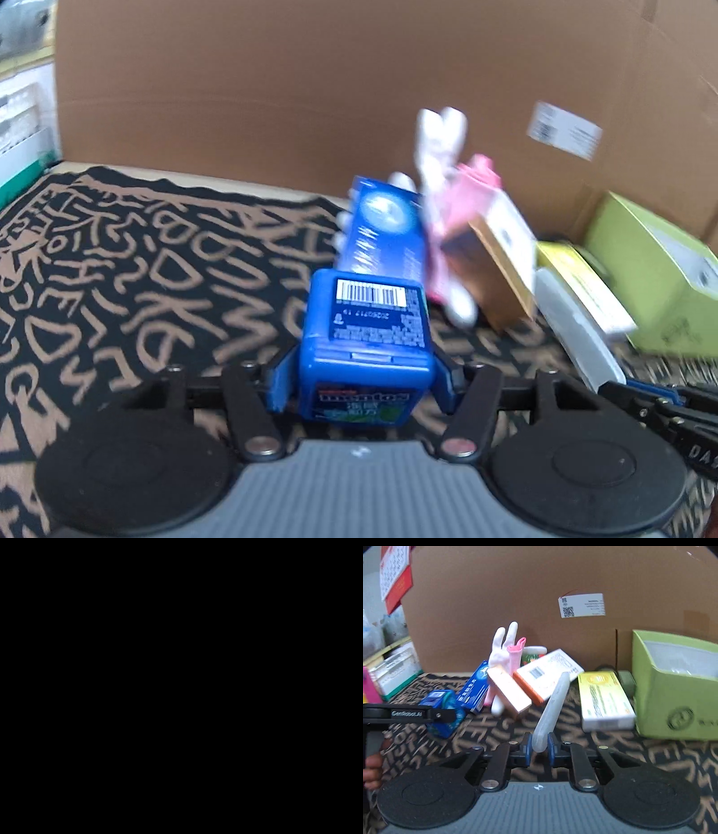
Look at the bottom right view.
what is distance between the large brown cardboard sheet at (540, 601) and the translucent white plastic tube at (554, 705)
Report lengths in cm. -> 21.1
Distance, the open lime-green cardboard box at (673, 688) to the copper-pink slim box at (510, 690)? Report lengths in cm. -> 19.4
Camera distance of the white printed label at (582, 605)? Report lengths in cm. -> 24.6
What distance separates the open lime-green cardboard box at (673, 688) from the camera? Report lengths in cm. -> 11.5
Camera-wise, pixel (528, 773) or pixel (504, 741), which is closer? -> pixel (528, 773)
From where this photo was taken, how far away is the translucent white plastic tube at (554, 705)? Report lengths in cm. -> 16.1
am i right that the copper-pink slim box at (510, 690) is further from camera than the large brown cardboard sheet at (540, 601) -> no
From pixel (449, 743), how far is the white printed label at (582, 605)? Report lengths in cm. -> 30.7
